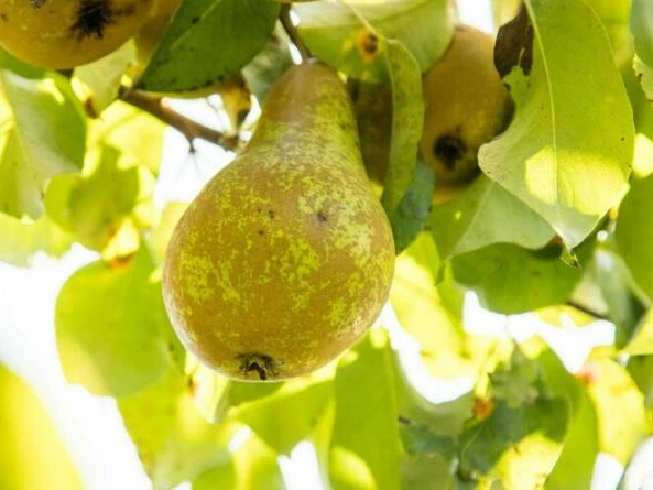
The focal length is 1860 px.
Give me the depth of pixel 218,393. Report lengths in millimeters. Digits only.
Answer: 735
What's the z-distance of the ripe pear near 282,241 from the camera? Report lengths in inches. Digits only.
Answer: 21.6
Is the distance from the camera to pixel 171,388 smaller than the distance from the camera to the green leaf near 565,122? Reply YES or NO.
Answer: NO
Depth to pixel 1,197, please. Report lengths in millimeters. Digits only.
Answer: 704
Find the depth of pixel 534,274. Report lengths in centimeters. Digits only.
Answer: 72.7
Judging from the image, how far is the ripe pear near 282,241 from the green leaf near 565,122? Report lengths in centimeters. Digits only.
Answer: 11.1
